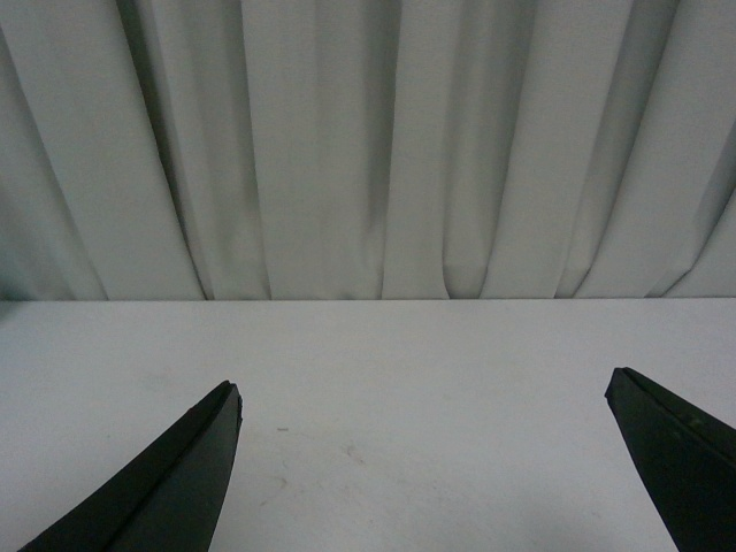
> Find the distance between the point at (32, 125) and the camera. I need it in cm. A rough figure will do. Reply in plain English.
Estimated at 47 cm.
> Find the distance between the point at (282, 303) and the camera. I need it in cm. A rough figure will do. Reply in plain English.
Estimated at 60 cm.
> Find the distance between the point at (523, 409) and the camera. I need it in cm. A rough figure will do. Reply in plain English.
Estimated at 44 cm.
